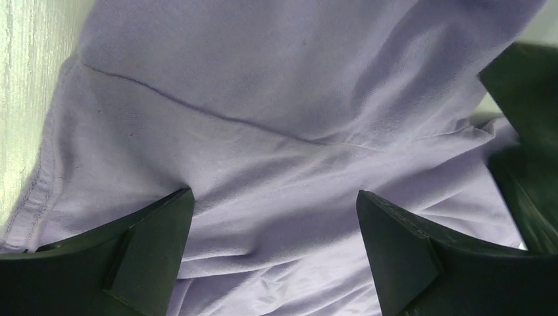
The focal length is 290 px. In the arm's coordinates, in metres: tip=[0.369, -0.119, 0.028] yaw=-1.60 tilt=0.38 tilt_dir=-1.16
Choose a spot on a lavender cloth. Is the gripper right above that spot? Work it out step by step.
Lavender cloth: pixel (281, 105)
Spot straight below the gripper: (266, 180)
Gap right in the picture ~ 0.010 m
Gap up in the picture ~ 0.043 m
Picture right, in the arm's axes = (cos(yaw), sin(yaw)) = (cos(-1.60), sin(-1.60)) = (-0.029, -1.000)
Picture up, in the arm's axes = (-sin(yaw), cos(yaw)) = (1.000, -0.029)
Move = gap right * picture right + gap up * picture up = 0.010 * (-0.029, -1.000) + 0.043 * (1.000, -0.029) = (0.043, -0.011) m
Target = tip + move = (0.369, -0.119) + (0.043, -0.011) = (0.412, -0.130) m
Distance to move = sqrt(0.043**2 + (-0.011)**2) = 0.044 m
Lined up (within 0.02 m)? 0.044 >= 0.02, so no
